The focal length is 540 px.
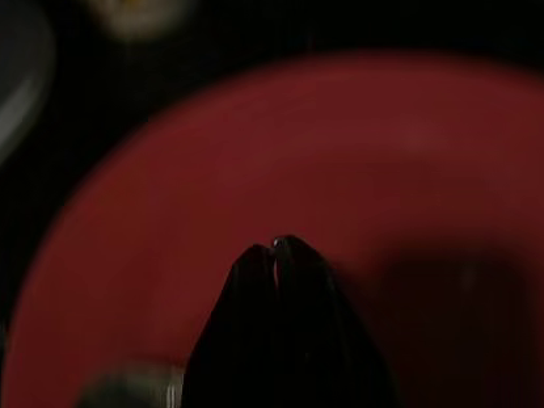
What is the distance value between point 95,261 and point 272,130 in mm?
85

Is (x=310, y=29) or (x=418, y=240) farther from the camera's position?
(x=310, y=29)

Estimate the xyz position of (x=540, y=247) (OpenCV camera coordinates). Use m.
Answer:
(0.090, 0.014, 0.184)

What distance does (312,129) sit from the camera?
0.21 m

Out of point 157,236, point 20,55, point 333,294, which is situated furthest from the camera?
point 20,55

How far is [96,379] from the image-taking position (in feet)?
0.55

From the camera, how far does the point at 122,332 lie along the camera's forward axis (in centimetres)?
17.7

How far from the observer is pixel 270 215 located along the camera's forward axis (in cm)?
20.0

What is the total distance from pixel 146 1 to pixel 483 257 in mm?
206

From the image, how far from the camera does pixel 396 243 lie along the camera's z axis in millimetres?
189

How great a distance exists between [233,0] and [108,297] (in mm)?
201

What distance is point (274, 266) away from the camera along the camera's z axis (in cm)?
9.6

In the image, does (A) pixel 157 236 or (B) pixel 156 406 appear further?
(A) pixel 157 236

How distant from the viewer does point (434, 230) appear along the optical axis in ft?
0.62

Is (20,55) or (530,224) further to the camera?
(20,55)

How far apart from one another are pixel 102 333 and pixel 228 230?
0.06 meters

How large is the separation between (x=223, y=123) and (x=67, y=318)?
9.4 centimetres

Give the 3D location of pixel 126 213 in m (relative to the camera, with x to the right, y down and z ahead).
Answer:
(-0.055, 0.003, 0.198)

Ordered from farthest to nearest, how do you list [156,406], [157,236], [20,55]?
[20,55]
[157,236]
[156,406]

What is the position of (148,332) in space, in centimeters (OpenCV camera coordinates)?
(-4.2, 4.3, 17.8)

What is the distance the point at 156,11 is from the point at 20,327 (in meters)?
0.18

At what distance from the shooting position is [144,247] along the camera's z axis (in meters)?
0.19

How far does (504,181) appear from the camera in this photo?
0.652ft
